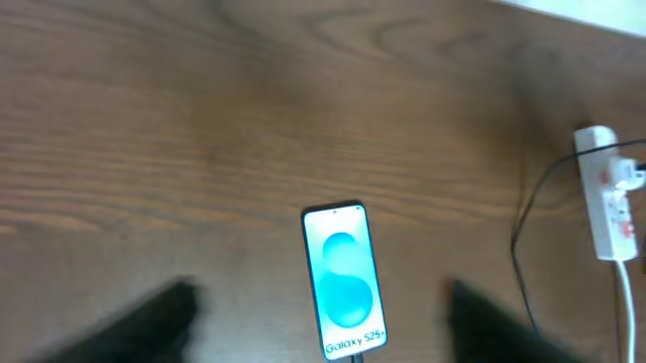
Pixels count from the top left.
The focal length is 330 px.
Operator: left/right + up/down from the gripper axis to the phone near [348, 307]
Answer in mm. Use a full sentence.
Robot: To center the phone near [348, 307] on the tool axis, the gripper moves 25 mm to the right and 202 mm down.
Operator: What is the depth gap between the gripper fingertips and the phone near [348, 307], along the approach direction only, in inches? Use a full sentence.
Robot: The axial distance from the jaws to the phone near [348, 307] is 7.3 in.
